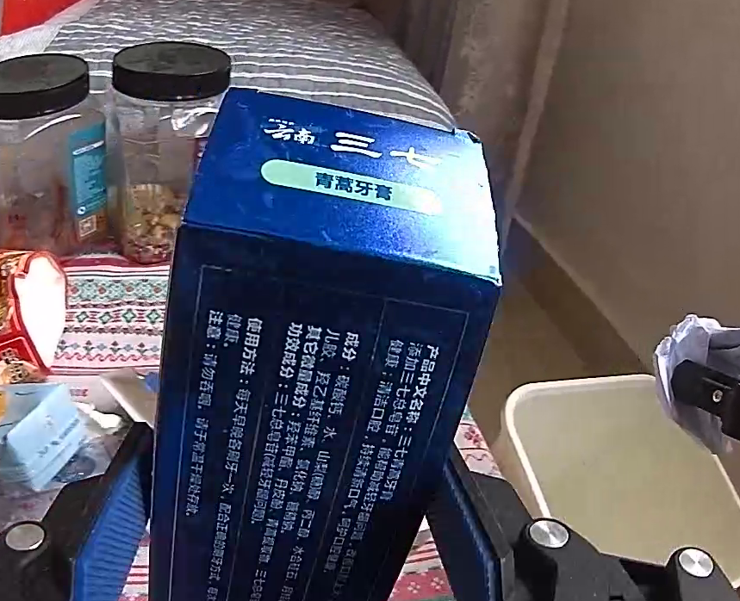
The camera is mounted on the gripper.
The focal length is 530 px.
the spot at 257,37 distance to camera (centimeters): 56.2
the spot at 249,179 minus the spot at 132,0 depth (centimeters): -57.8
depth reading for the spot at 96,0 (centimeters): 64.3
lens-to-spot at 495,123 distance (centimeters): 73.9
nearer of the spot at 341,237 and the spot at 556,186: spot at 341,237
